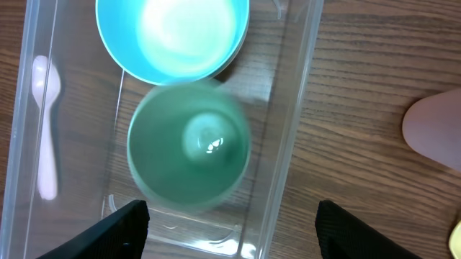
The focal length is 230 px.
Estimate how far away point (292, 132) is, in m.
0.142
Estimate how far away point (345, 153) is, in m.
0.233
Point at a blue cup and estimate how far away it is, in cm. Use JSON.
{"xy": [173, 39], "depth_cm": 22.3}
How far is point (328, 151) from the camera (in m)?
0.235
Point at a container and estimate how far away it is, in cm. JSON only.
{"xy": [226, 232], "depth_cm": 25.1}
